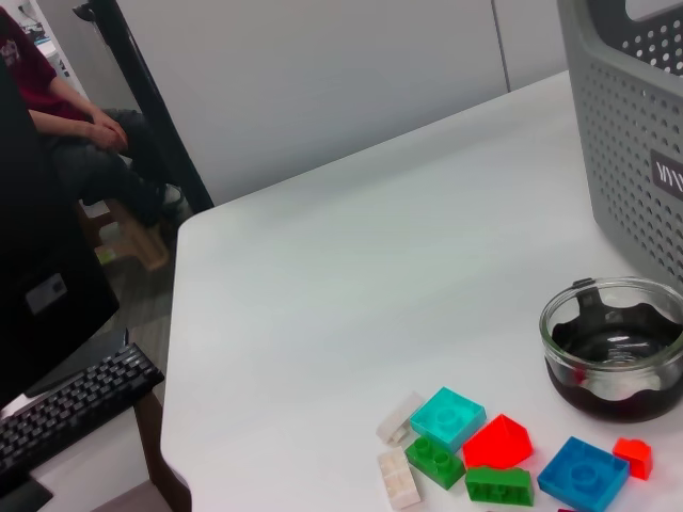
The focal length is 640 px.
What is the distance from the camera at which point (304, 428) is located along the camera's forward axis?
0.41 meters

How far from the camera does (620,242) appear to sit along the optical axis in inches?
16.87

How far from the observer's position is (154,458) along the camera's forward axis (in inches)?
29.91

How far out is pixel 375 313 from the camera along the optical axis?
0.49 m

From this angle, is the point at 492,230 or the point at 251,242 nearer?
the point at 492,230

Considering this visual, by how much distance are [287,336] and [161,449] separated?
12.0 cm

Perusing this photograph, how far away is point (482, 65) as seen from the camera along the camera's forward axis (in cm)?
75.4

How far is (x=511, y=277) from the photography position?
0.47 meters

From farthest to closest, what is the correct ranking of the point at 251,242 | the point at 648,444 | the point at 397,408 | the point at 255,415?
the point at 251,242
the point at 255,415
the point at 397,408
the point at 648,444

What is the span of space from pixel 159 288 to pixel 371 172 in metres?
1.59

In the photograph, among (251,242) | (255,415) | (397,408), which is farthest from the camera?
(251,242)

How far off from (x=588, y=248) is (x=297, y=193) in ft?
1.14

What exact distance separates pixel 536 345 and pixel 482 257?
0.361 ft

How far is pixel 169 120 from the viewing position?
2.482ft

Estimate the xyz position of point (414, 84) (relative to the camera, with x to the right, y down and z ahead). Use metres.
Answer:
(0.078, -0.204, 0.755)

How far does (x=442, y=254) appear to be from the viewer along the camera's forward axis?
0.52 meters

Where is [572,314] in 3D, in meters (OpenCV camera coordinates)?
(0.128, 0.031, 0.370)

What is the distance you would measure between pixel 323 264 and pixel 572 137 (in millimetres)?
266

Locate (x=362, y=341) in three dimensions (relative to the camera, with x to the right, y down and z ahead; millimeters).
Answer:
(10, 59, 464)

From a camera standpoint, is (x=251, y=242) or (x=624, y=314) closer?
(x=624, y=314)

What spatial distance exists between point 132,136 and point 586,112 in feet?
6.99

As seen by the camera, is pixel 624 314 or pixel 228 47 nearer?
pixel 624 314

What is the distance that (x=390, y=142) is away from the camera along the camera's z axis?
755 millimetres
